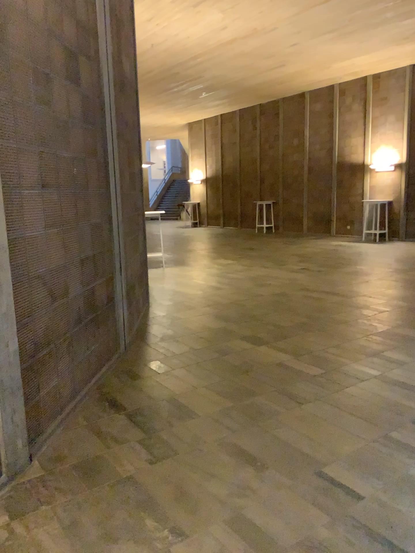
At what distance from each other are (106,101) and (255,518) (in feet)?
11.3

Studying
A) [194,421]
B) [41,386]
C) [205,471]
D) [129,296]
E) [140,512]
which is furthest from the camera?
[129,296]

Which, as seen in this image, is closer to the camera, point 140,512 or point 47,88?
point 140,512

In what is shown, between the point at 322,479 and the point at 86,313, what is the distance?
206 centimetres

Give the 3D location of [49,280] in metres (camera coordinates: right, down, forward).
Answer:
(-1.01, 0.07, 2.94)

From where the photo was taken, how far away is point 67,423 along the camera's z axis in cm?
309

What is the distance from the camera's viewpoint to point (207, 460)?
2652 millimetres

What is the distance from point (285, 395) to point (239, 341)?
1.30 metres

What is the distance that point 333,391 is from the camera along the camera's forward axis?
3.50m

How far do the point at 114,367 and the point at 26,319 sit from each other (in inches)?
61.7

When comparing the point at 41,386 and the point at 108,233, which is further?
the point at 108,233

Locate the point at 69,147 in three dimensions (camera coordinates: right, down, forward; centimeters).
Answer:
(-97, -87, 323)

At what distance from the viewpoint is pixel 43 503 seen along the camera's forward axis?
231 centimetres

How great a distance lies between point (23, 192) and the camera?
103 inches

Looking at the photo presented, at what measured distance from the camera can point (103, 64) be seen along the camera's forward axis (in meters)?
3.98

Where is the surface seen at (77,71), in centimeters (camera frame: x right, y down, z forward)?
(-96, -148, 342)

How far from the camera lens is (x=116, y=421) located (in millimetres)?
3125

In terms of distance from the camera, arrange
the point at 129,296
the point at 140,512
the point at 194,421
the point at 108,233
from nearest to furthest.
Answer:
the point at 140,512 < the point at 194,421 < the point at 108,233 < the point at 129,296

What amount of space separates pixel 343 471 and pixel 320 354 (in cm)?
183

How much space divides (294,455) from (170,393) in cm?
119

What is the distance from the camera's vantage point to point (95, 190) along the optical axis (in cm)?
377

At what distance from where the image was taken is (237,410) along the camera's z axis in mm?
3248

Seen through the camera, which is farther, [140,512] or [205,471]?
[205,471]
